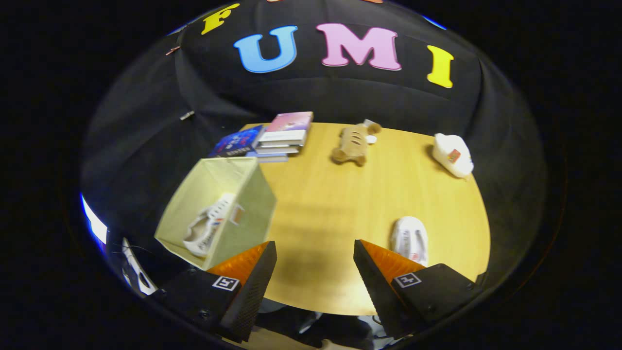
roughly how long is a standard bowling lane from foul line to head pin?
It's about 18.3 meters, or 60 feet.
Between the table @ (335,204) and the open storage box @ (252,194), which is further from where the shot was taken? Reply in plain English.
Of the open storage box @ (252,194) and the table @ (335,204), the one sitting further away is the table.
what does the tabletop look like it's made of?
It looks like light wood or a wood-effect laminate.
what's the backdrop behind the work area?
It's a dark, black surface with big colorful letters on it.
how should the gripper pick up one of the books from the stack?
Grip it by the spine, keeping it closed
